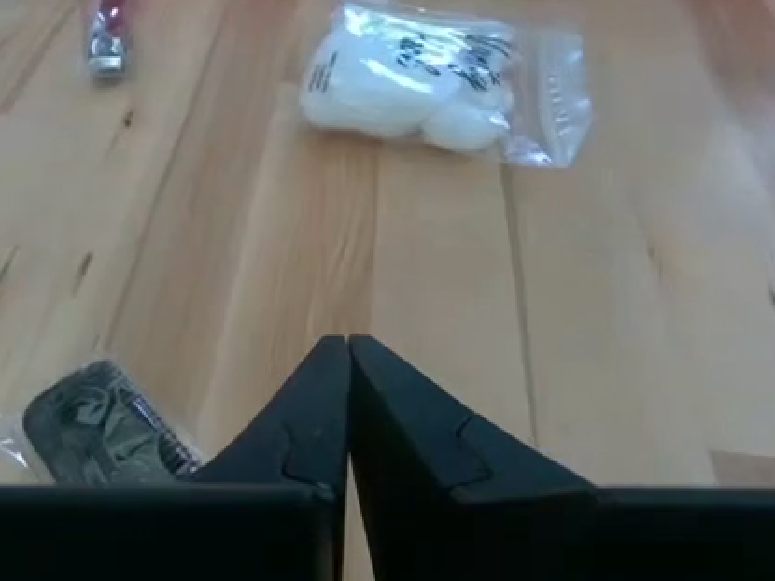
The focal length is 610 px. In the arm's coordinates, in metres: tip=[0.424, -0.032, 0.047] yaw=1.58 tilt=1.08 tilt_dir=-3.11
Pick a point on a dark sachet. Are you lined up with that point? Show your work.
Dark sachet: pixel (96, 428)
Going straight down, the gripper lands at: (352, 481)
Offset right in the image: about -0.067 m
Offset up in the image: about 0.015 m
Image right, in the arm's axes = (cos(yaw), sin(yaw)) = (cos(1.58), sin(1.58)) = (-0.009, 1.000)
Image up, in the arm's axes = (-sin(yaw), cos(yaw)) = (-1.000, -0.009)
Move = offset right * image right + offset up * image up = -0.067 * (-0.009, 1.000) + 0.015 * (-1.000, -0.009) = (-0.014, -0.067) m
Goal = tip + move = (0.424, -0.032) + (-0.014, -0.067) = (0.410, -0.099) m
Length of the move = sqrt((-0.014)^2 + (-0.067)^2) = 0.068 m
Lined up (within 0.02 m)? 0.068 >= 0.02, so no
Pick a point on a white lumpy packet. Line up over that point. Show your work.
White lumpy packet: pixel (434, 73)
Going straight down, the gripper lands at: (352, 481)
Offset right in the image: about 0.039 m
Offset up in the image: about 0.144 m
Image right, in the arm's axes = (cos(yaw), sin(yaw)) = (cos(1.58), sin(1.58)) = (-0.009, 1.000)
Image up, in the arm's axes = (-sin(yaw), cos(yaw)) = (-1.000, -0.009)
Move = offset right * image right + offset up * image up = 0.039 * (-0.009, 1.000) + 0.144 * (-1.000, -0.009) = (-0.144, 0.038) m
Goal = tip + move = (0.424, -0.032) + (-0.144, 0.038) = (0.280, 0.006) m
Length of the move = sqrt((-0.144)^2 + 0.038^2) = 0.149 m
Lined up before moving (within 0.02 m)? 0.149 >= 0.02, so no
